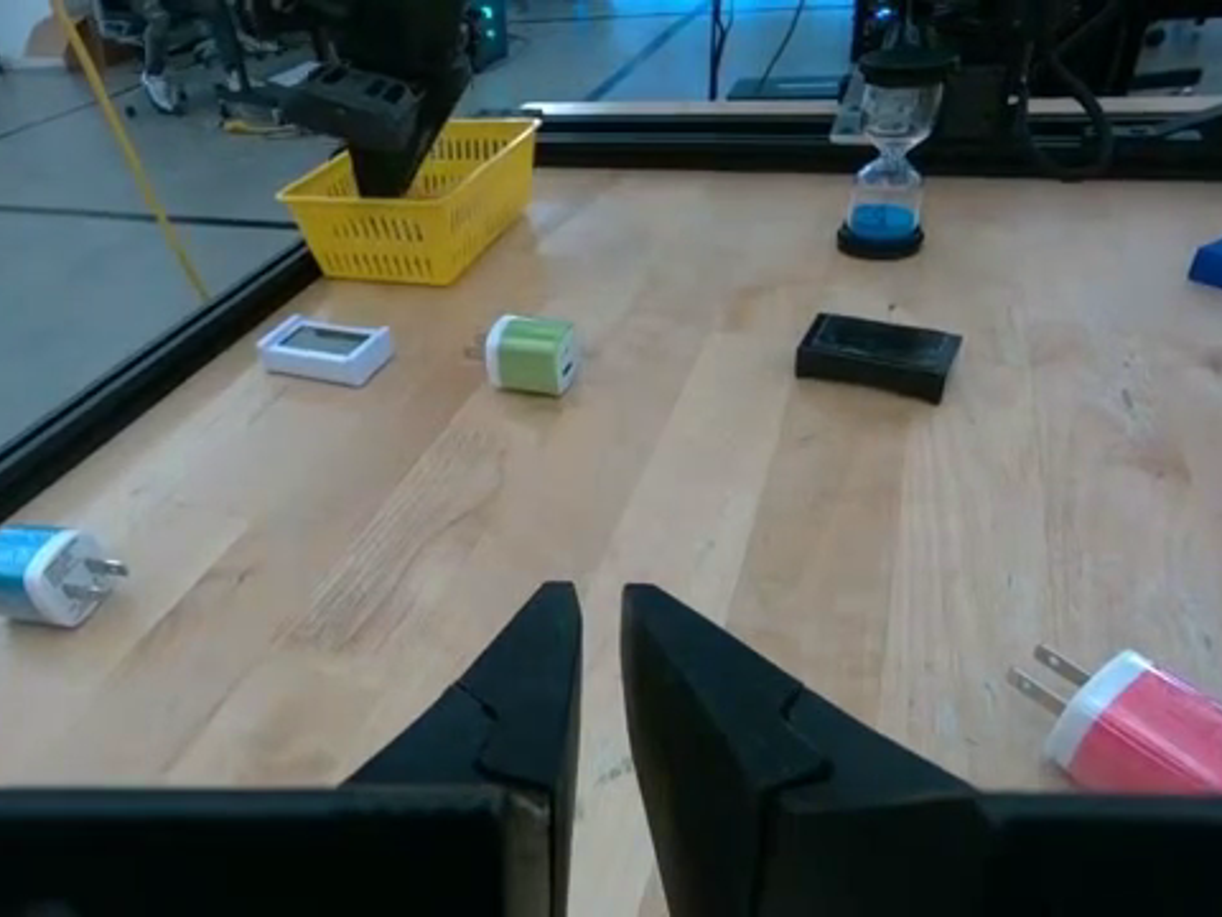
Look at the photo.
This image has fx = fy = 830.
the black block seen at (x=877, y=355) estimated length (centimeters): 6
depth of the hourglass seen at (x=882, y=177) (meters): 0.44
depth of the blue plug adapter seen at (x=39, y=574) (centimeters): 28
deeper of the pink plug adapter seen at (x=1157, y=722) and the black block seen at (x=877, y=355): black block
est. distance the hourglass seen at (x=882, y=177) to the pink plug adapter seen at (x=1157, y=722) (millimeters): 338
